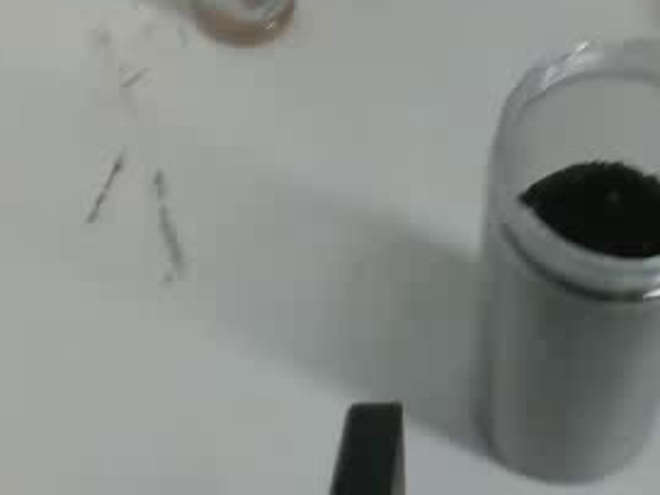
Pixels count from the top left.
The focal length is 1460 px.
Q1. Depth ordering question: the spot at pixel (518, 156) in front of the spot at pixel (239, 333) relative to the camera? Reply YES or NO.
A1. YES.

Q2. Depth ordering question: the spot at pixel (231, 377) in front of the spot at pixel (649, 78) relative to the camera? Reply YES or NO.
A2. NO.

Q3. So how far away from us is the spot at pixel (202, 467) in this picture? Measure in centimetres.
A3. ~49.5 centimeters.

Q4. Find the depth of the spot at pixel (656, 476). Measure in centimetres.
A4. ~48.4 centimeters.

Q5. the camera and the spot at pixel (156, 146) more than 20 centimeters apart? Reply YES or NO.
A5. YES.

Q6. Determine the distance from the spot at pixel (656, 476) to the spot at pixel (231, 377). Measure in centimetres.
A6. ~14.8 centimeters.

